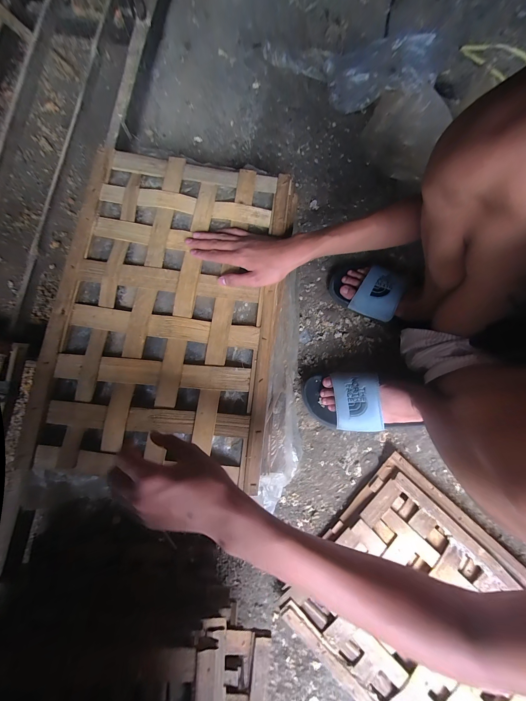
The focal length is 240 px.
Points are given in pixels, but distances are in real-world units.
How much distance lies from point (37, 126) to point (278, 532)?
1.122 meters

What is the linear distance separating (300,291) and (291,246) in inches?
7.88

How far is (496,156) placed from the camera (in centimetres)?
15.8

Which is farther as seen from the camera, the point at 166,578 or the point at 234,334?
the point at 166,578

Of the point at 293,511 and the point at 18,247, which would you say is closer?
the point at 293,511

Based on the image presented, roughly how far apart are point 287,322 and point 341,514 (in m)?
0.380

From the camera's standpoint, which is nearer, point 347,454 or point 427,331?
point 427,331

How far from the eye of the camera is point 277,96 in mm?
665

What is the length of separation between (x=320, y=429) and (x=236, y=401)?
220 millimetres

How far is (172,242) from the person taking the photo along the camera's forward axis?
0.414 meters

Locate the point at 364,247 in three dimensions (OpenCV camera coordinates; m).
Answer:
(0.166, -0.168, 0.397)

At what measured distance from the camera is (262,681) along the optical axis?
323 millimetres

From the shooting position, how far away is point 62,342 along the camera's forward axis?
38.0 centimetres

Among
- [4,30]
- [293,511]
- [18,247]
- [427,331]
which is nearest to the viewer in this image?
[427,331]

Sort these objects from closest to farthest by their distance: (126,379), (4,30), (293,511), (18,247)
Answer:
(126,379)
(293,511)
(18,247)
(4,30)

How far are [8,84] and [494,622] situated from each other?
4.706 feet

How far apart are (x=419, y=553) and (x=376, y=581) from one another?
1.153ft

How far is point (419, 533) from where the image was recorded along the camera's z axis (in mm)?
449

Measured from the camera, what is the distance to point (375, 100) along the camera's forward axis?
23.24 inches

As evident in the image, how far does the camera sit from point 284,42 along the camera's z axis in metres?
0.650

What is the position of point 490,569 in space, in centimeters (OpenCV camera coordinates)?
(41.3, 39.7, 44.1)

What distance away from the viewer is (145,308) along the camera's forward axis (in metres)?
0.390

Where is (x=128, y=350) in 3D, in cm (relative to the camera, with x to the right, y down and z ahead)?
(-21.2, 0.1, 37.9)
